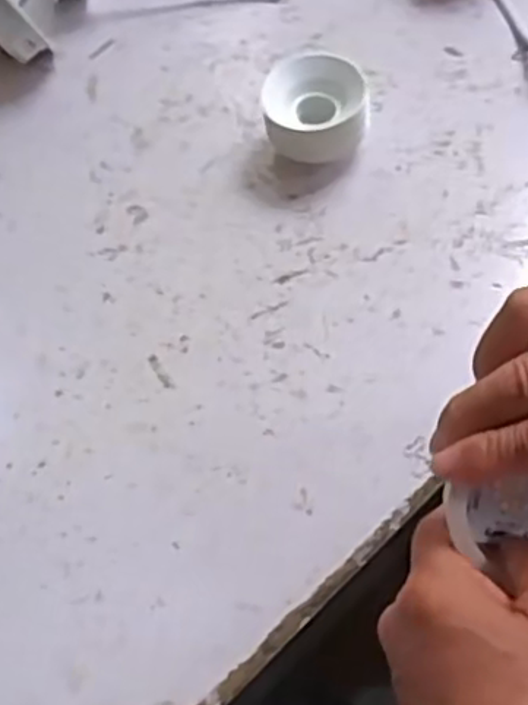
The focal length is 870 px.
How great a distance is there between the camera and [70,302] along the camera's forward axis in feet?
1.556

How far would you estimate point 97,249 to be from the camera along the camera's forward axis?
0.495 meters

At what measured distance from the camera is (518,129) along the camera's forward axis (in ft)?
1.660

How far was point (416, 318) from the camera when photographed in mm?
445

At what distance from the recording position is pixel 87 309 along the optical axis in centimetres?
47.2

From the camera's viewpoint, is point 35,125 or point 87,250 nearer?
point 87,250

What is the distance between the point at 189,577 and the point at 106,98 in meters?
0.315

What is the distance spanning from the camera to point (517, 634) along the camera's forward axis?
0.858 feet

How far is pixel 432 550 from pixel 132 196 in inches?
11.80

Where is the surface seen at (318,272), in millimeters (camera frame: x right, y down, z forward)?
(30, -41, 467)

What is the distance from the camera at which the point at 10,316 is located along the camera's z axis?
0.473 meters

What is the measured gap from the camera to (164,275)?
0.478 metres

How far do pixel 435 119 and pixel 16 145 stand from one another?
0.249m

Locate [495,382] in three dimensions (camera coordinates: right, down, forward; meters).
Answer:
(0.077, 0.010, 0.283)

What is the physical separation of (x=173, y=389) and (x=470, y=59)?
28.0 centimetres

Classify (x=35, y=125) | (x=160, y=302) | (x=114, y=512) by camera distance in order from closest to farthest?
(x=114, y=512) → (x=160, y=302) → (x=35, y=125)

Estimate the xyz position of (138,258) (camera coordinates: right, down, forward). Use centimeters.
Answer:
(-6.7, -5.0, 48.7)

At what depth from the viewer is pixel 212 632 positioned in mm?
369

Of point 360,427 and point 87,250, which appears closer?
point 360,427

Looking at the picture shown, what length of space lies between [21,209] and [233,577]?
10.05 inches

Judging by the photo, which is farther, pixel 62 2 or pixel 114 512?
pixel 62 2

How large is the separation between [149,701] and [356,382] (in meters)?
0.177

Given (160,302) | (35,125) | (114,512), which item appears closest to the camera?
(114,512)
